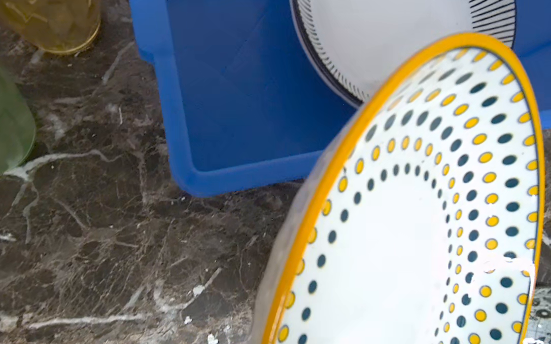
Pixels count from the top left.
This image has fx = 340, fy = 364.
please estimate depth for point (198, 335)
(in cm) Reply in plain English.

The depth at point (198, 335) is 26.4 cm.

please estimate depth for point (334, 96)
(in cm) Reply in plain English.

The depth at point (334, 96) is 31.8 cm.

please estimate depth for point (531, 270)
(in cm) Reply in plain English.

The depth at point (531, 270) is 19.6 cm.

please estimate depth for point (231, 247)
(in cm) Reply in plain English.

The depth at point (231, 247) is 28.0 cm.

